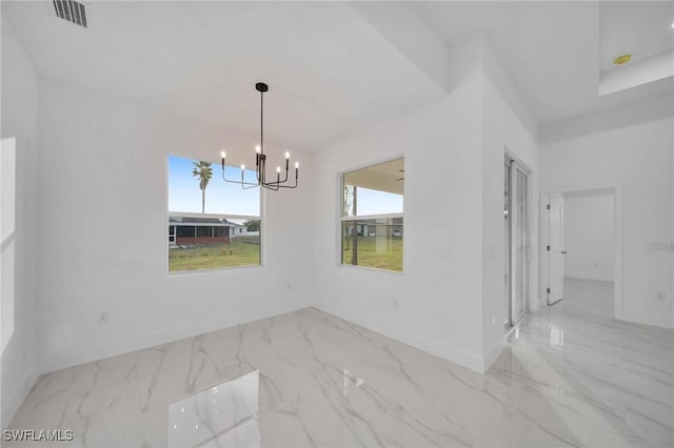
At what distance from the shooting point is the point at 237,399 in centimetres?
193

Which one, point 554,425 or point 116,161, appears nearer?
point 554,425

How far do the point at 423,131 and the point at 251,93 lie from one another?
1.87m

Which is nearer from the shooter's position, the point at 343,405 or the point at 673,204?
the point at 343,405

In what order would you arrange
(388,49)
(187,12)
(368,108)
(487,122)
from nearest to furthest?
(187,12)
(388,49)
(487,122)
(368,108)

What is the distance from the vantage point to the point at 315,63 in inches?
84.6

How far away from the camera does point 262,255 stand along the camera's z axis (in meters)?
3.88

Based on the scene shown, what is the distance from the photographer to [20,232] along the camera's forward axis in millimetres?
1994

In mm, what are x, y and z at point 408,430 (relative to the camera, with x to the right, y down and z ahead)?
(451, 1314, 1628)

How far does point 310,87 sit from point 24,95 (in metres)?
2.30

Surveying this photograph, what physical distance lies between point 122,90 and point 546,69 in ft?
14.9

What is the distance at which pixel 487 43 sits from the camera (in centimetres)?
242

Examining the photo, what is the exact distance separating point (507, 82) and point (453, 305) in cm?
258

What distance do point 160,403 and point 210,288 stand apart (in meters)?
1.55

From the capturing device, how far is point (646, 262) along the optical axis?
3.53m

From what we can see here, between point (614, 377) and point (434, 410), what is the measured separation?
177 cm

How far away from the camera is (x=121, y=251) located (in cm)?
270

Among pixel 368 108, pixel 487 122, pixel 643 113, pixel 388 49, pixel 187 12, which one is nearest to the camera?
pixel 187 12

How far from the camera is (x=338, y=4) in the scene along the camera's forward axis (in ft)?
5.20

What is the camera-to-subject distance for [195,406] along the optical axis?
1.85m

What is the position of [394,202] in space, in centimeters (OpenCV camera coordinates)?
(74, -28, 332)

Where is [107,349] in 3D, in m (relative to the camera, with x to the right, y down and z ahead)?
(-2.30, 1.26, 2.57)

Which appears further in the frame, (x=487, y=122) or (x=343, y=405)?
(x=487, y=122)
